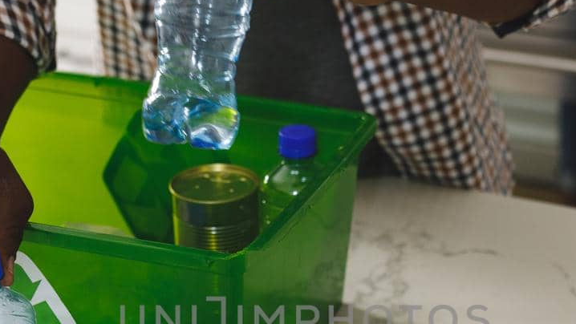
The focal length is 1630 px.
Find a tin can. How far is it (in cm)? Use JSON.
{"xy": [216, 208], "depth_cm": 120.1}
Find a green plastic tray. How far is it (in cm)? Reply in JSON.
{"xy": [87, 259], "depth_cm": 112.7}
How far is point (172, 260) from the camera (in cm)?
109.6
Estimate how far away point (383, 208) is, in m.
1.48
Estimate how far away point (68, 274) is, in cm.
114.2
